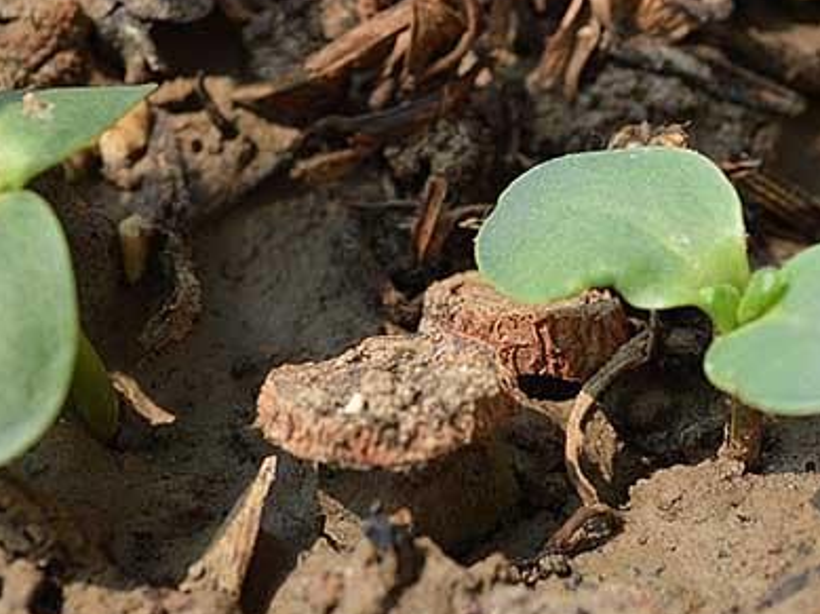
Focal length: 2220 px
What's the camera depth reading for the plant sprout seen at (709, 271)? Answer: 7 inches
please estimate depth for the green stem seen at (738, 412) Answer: 8 inches
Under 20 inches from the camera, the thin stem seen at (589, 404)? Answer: yes
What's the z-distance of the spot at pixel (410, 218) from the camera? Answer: 9 inches
